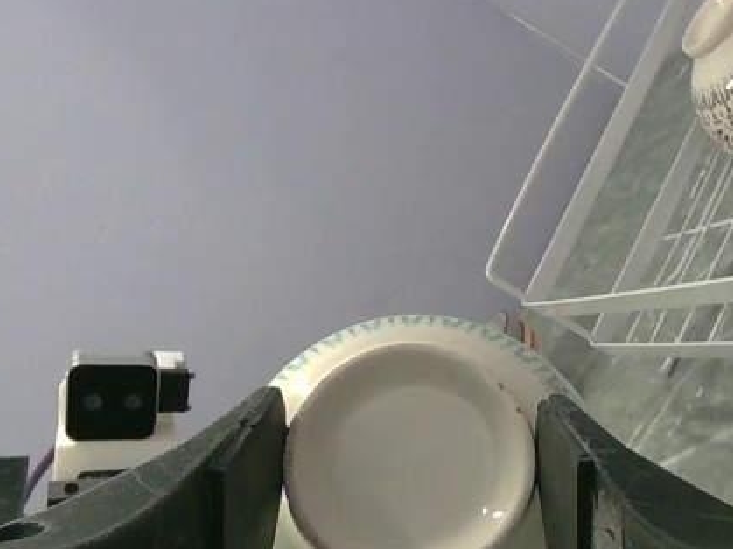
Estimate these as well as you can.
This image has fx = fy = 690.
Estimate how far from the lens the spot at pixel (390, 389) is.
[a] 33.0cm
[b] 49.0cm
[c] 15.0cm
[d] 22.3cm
[c]
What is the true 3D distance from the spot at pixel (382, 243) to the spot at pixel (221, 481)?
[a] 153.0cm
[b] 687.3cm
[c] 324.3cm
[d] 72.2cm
[d]
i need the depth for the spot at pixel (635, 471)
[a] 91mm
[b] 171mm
[a]
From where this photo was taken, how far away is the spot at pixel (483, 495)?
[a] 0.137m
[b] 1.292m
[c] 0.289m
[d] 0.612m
[a]
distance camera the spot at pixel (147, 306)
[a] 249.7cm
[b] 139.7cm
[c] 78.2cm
[c]
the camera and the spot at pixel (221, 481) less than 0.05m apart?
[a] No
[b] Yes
[a]
